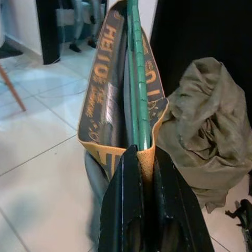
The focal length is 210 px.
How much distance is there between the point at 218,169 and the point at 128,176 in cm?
83.8

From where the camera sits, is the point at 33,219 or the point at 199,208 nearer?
the point at 199,208

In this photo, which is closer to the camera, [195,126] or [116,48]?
[116,48]

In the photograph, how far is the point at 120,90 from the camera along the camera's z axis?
15.8 cm

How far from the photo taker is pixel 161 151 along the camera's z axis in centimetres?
8.9

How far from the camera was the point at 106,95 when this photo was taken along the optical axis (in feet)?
0.528

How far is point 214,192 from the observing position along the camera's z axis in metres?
0.912

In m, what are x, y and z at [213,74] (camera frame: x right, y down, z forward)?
(0.380, -0.221, 0.916)

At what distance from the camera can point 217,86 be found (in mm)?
877

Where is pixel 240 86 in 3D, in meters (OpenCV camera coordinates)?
(0.503, -0.174, 0.929)

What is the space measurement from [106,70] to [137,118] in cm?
8.0

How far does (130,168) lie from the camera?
0.078m

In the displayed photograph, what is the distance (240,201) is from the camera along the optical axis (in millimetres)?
987

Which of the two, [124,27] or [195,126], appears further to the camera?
[195,126]

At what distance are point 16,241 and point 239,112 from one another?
1.023 metres

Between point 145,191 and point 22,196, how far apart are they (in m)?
1.032

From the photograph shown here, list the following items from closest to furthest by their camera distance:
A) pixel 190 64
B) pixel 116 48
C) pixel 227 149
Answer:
pixel 116 48
pixel 227 149
pixel 190 64

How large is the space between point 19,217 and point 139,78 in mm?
984

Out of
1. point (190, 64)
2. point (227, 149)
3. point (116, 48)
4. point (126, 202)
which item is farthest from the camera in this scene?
point (190, 64)

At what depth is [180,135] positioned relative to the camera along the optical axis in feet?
2.884

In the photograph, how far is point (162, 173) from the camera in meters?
0.077

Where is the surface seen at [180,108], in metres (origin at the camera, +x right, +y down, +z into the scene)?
(0.234, -0.073, 0.917)
